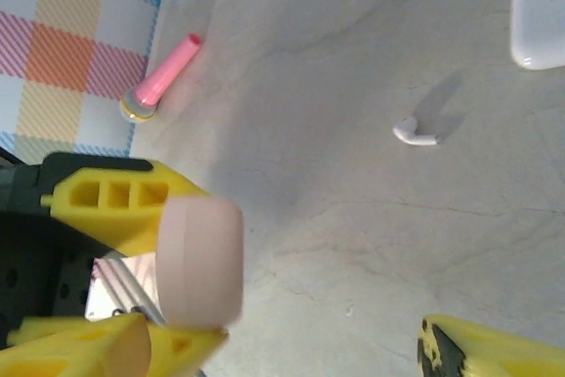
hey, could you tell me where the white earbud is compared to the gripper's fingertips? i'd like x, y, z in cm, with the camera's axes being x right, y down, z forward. (8.5, -6.8, 17.5)
